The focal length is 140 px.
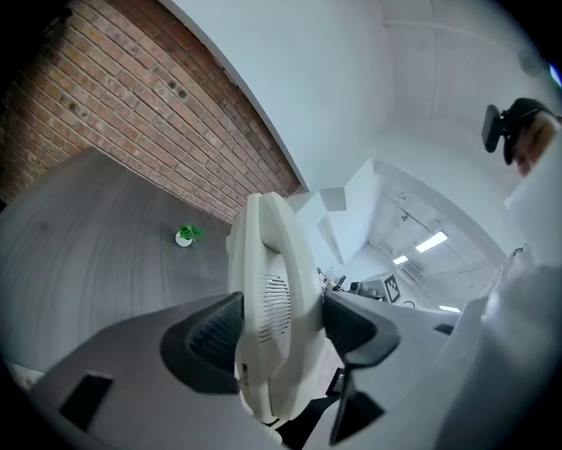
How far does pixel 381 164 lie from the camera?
109.5 cm

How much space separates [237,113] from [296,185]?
76.8 cm

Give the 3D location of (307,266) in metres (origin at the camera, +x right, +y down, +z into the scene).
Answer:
(0.018, 0.028, 0.090)

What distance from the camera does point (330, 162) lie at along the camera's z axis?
1083 mm

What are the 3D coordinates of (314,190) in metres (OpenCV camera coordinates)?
(0.294, -0.303, 1.146)

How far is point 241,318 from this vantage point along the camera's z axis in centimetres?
8.2

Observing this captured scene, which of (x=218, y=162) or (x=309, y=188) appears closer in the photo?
(x=218, y=162)

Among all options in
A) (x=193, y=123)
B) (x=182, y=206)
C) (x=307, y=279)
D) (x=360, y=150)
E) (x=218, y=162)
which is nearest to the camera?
(x=307, y=279)

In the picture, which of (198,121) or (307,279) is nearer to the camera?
(307,279)

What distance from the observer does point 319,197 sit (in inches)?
47.22

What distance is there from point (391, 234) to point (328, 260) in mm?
2406

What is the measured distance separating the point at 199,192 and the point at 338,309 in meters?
0.914

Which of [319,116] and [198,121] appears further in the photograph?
[319,116]

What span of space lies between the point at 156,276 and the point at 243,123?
836 mm

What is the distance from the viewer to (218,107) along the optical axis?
543mm

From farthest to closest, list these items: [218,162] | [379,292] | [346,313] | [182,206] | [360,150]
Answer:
[360,150], [218,162], [182,206], [379,292], [346,313]

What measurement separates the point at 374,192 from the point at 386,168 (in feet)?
4.527

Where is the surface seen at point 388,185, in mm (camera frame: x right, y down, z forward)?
(2209, -816, 2341)

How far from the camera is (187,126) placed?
0.518m

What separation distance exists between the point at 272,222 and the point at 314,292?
5.7cm

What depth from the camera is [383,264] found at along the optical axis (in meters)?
4.806

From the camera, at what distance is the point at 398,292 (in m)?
0.207

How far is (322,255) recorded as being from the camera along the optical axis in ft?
9.319
